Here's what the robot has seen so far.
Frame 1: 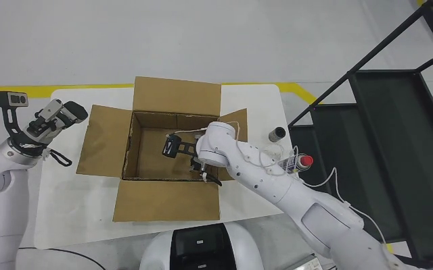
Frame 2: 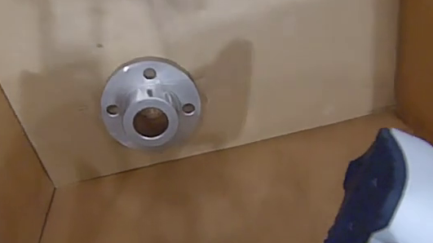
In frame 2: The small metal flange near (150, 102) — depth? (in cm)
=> 20.4 centimetres.
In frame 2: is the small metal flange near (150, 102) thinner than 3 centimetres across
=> No.
